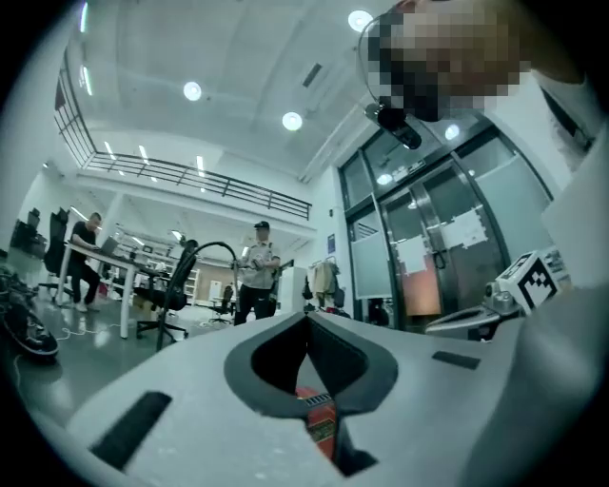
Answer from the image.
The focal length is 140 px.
Estimate depth: the spot at pixel 373,279.
A: 2.63 metres
B: 7.05 metres
C: 11.55 metres
D: 4.30 metres

A: 2.63 metres

Calculate the distance from the spot at pixel 312,124 to the spot at pixel 381,297.
A: 4.92 metres
B: 2.26 metres

A: 4.92 metres

Of the spot at pixel 312,124 and the spot at pixel 394,251, is the latter farther from the camera?
A: No
B: Yes

A: No

Which is nearer in depth, the spot at pixel 275,140 or the spot at pixel 412,159?
A: the spot at pixel 412,159
B: the spot at pixel 275,140

A: the spot at pixel 412,159

What's the depth of the spot at pixel 381,297 in this frame?
A: 0.60 metres
B: 2.37 metres
C: 0.30 metres
D: 1.20 metres

B: 2.37 metres

How far into the scene is the spot at pixel 351,148, counting from the camera?
A: 5.94 metres
B: 3.68 metres

B: 3.68 metres

What is the distance between the spot at pixel 373,279 and the spot at pixel 275,140, measured point to point?
A: 10.63 metres
B: 5.05 metres
C: 22.40 metres
D: 2.39 metres

B: 5.05 metres

Using depth, how far is the spot at pixel 351,148 from the spot at pixel 394,251?
A: 3.22 metres
B: 0.39 metres
C: 0.78 metres
D: 1.59 metres

A: 3.22 metres

